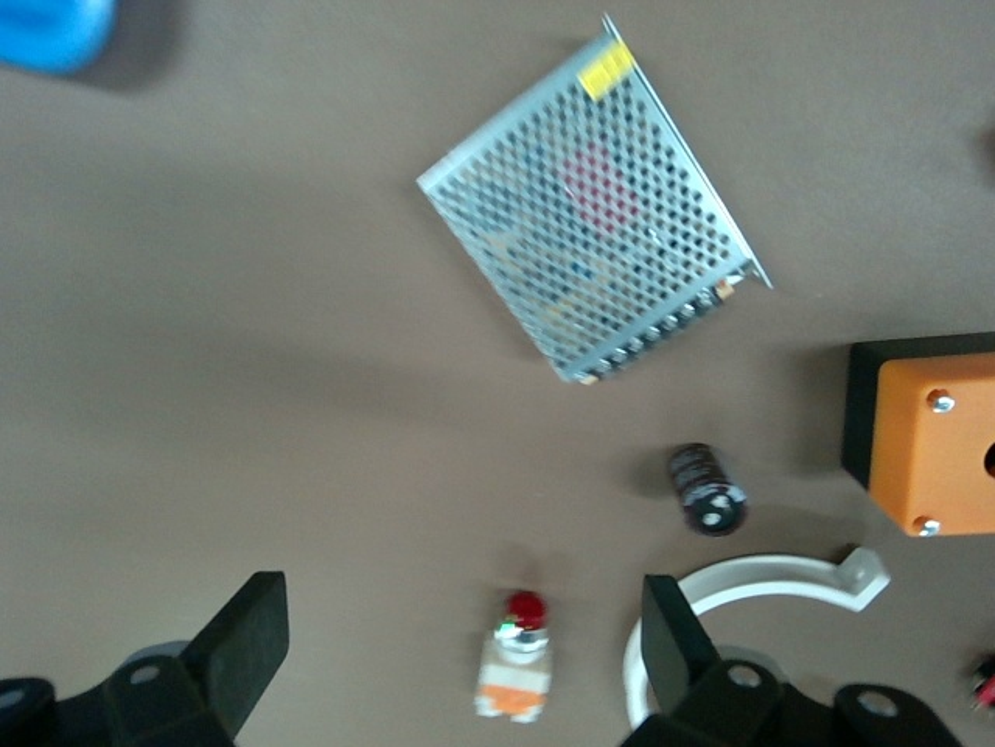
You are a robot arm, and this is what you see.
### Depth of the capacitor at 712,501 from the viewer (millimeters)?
279 mm

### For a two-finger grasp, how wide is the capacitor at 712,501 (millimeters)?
25 mm

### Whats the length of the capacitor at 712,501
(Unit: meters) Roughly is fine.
0.05 m

